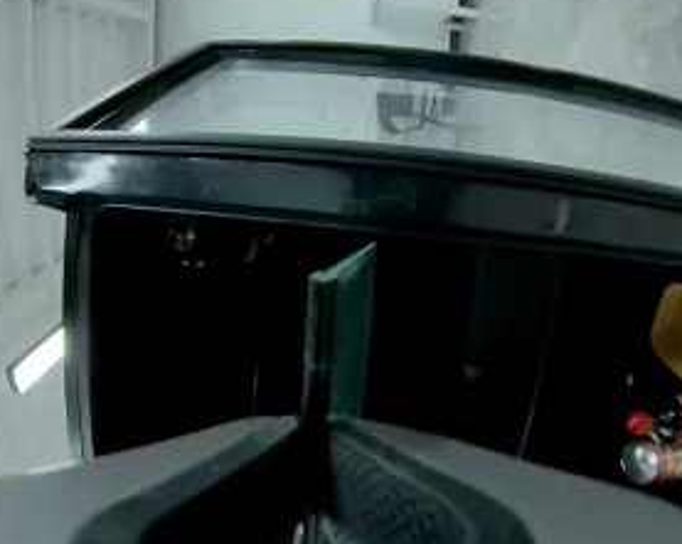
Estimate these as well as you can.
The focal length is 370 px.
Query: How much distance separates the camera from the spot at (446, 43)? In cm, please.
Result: 275.3 centimeters.
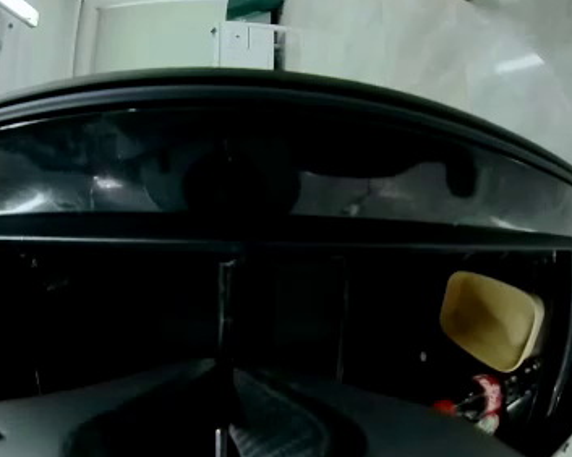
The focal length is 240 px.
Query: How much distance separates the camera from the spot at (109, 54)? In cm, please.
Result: 226.3 centimeters.
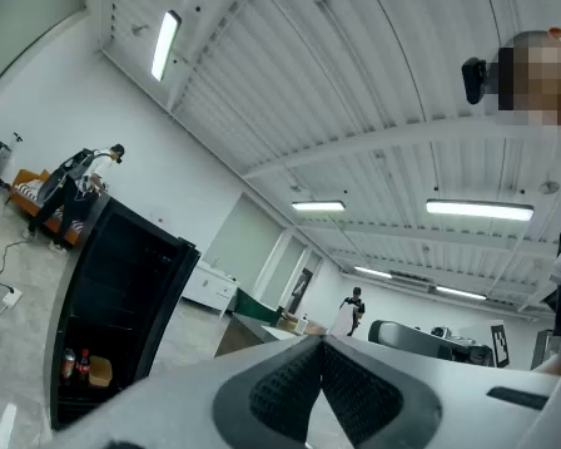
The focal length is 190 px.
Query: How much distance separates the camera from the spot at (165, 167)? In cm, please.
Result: 317.7 centimeters.
